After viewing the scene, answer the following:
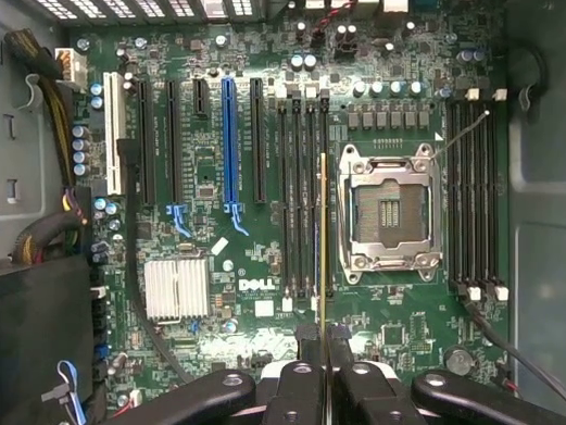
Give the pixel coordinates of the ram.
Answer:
(325, 245)

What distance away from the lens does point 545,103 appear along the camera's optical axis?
0.274 m

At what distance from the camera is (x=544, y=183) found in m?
0.277

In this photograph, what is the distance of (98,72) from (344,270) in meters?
0.233

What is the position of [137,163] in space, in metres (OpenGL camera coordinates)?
(-0.103, 0.035, -0.306)

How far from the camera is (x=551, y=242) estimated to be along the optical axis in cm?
27.0

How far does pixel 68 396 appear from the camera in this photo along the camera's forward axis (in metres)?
0.231

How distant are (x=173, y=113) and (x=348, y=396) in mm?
260

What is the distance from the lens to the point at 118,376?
326 mm

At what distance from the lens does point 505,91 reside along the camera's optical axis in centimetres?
29.3

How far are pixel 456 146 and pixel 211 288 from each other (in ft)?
0.694

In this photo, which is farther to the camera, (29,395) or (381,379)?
(29,395)

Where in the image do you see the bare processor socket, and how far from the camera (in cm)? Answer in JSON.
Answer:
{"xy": [389, 212], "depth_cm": 31.5}

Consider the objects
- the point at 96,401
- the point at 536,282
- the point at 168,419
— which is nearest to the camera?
the point at 168,419

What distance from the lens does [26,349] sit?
227 millimetres

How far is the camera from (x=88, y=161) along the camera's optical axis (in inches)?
12.51

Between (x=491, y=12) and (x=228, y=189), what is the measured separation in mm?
237

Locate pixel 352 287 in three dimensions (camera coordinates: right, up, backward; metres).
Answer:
(0.052, -0.056, -0.320)

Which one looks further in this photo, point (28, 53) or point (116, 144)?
point (116, 144)
